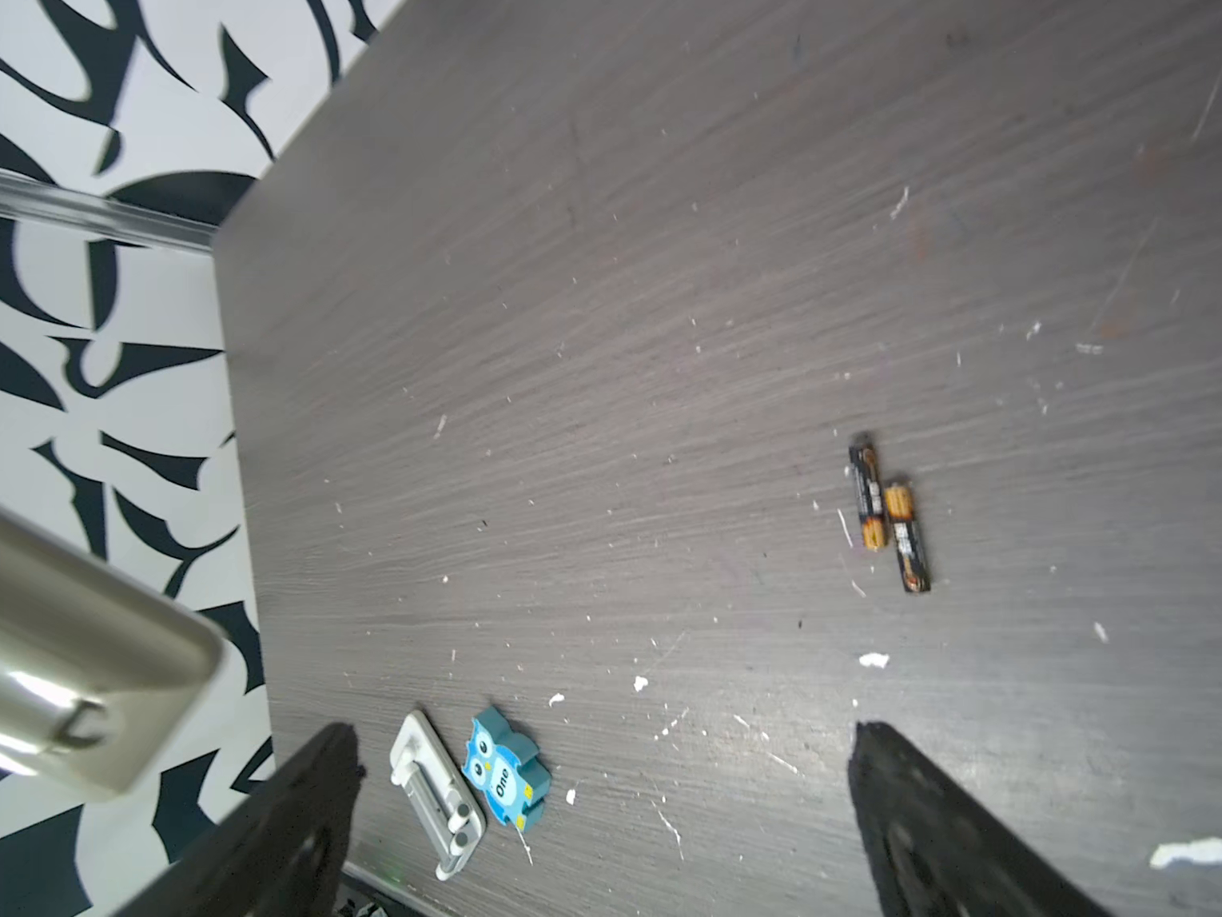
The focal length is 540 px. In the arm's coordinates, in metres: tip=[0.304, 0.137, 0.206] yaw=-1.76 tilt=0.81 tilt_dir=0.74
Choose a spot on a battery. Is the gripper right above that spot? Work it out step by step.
Battery: pixel (896, 495)
Spot straight below the gripper: (875, 553)
Gap right in the image ≈ 0.009 m
Gap up in the image ≈ 0.026 m
Image right, in the arm's axes = (cos(yaw), sin(yaw)) = (cos(-1.76), sin(-1.76)) = (-0.188, -0.982)
Image up, in the arm's axes = (-sin(yaw), cos(yaw)) = (0.982, -0.188)
Move = gap right * image right + gap up * image up = 0.009 * (-0.188, -0.982) + 0.026 * (0.982, -0.188) = (0.024, -0.014) m
Target = tip + move = (0.304, 0.137) + (0.024, -0.014) = (0.328, 0.123) m
Length of the move = sqrt(0.024^2 + (-0.014)^2) = 0.028 m
Lined up (within 0.02 m)? 0.028 >= 0.02, so no
